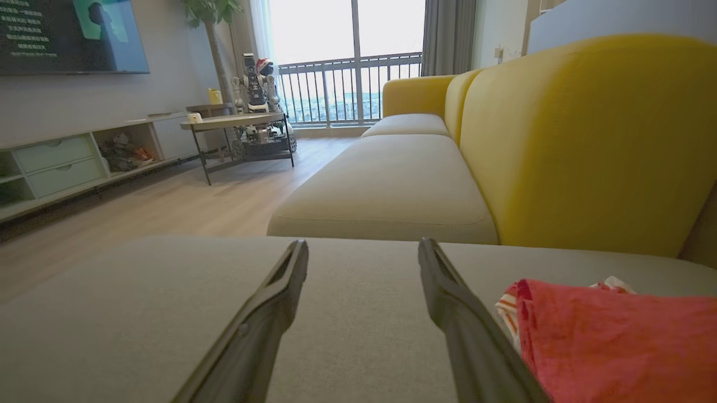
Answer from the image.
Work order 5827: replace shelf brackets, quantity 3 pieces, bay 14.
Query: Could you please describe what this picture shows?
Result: A gripper's two dark fingers reach over a grey sofa seat with a yellow backrest and a folded red cloth, in a living room with a television, a low table and a bright window.
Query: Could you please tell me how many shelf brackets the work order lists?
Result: 3 pieces
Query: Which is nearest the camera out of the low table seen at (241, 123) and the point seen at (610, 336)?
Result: The point seen at (610, 336)
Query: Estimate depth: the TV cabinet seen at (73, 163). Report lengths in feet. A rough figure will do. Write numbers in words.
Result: Six feet
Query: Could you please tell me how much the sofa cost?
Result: The photo can't show its price.
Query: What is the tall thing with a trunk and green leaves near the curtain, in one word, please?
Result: Plant
